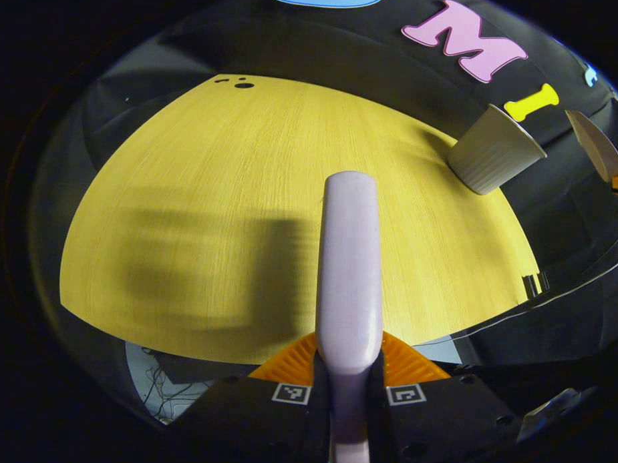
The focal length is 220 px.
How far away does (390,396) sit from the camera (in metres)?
0.054

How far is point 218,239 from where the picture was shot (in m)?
0.228

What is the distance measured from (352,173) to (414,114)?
71.9cm

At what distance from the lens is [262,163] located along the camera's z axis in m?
0.304

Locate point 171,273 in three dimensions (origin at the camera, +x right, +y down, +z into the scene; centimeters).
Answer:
(-15.1, 4.9, 19.2)

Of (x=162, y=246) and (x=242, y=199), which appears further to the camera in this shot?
(x=242, y=199)

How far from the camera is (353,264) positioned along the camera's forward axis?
0.112 m

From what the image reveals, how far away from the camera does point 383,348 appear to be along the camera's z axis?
10.2cm

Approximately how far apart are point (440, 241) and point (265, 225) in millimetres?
287

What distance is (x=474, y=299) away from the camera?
0.893 feet

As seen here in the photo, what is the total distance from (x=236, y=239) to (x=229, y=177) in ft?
0.349

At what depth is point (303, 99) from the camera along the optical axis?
461 mm

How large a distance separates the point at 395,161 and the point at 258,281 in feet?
1.250

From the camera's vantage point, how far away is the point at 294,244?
24.9 cm

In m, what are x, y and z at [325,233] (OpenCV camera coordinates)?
(0.009, 0.001, 0.126)

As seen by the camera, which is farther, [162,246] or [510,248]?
[510,248]

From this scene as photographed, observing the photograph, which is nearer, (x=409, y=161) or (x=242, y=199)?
(x=242, y=199)

